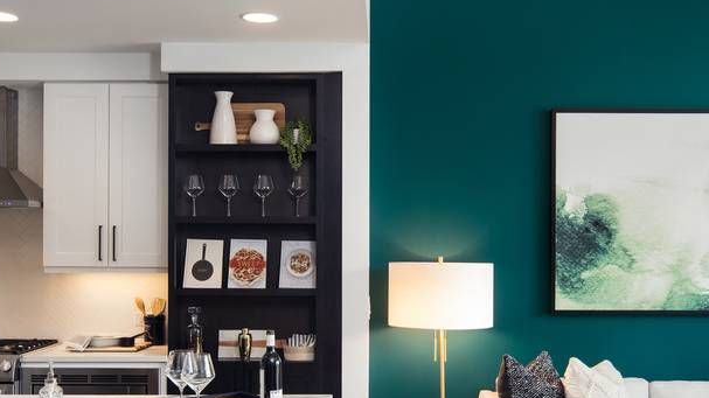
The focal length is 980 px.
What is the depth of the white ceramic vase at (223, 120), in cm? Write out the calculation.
Edge pixels: (223, 90), (223, 144)
Physical size ~ 28.1 cm
Size in the image = 144 - 90 = 54 px
Distance from the camera = focal length * physical size / size in the image = 980 * 28.1 / 54 = 510.0 cm
